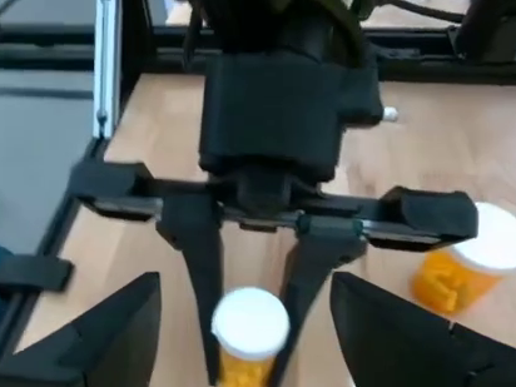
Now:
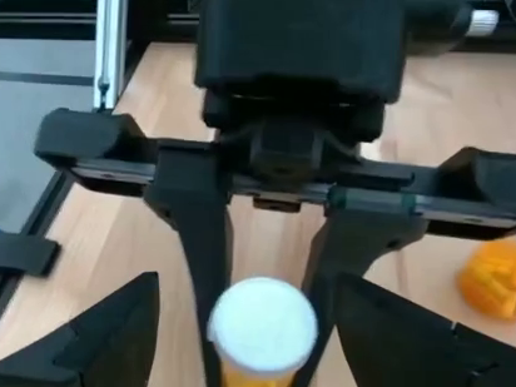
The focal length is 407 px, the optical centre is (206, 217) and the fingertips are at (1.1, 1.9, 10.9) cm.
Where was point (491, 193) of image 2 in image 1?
[412, 221]
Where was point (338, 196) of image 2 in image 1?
[305, 222]
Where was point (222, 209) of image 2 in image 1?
[216, 233]
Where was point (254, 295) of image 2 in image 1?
[243, 301]
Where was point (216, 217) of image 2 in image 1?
[211, 240]
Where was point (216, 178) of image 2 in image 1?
[211, 211]
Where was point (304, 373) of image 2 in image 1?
[281, 359]
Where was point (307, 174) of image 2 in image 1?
[280, 208]
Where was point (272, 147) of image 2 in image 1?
[253, 191]
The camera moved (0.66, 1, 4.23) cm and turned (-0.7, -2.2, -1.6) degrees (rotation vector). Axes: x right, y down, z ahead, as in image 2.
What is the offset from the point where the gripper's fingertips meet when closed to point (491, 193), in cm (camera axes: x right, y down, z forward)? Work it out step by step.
Match in image 1: (412, 221)
Lens distortion: small
Corrected for the turn = (412, 221) rotated by (0.7, 2.2, 1.6) degrees = (432, 222)
Disparity in x = 432 − 491 = -59 px
Pixels from centre = 432 − 206 = 226 px
Depth = (focal length × move right − pixels from centre × move ahead) / disparity = (407 × 0.66 − 226 × 4.23) / (-59) = (268.62 − 955.98) / (-59) = -687.36 / (-59) = 11.7 cm
Right of the camera = (x − centre x) × depth / focal length = (491 − 206) × 11.7 / 407 = 8.2 cm
Down from the camera = (y − centre y) × depth / focal length = (193 − 217) × 11.7 / 407 = -0.7 cm
From the fingertips = (right, down, depth) − fingertips = (8.2, -0.7, 11.7) − (1.1, 1.9, 10.9) = (7.1, -2.6, 0.8) cm
Between the fingers? no
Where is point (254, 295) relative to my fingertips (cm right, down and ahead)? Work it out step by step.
Match in image 1: (243, 301)
Lens distortion: small
Corrected for the turn = (243, 301) rotated by (0.7, 2.2, 1.6) degrees = (256, 297)
Disparity in x = 256 − 254 = 2 px, too small to triangulate
Depth ≈ 10.5 cm
Right of the camera = (x − centre x) × depth / focal length = (254 − 206) × 10.5 / 407 = 1.2 cm
Down from the camera = (y − centre y) × depth / focal length = (295 − 217) × 10.5 / 407 = 2.0 cm
From the fingertips = (right, down, depth) − fingertips = (1.2, 2.0, 10.5) − (1.1, 1.9, 10.9) = (0.1, 0.1, -0.4) cm
Between the fingers? yes
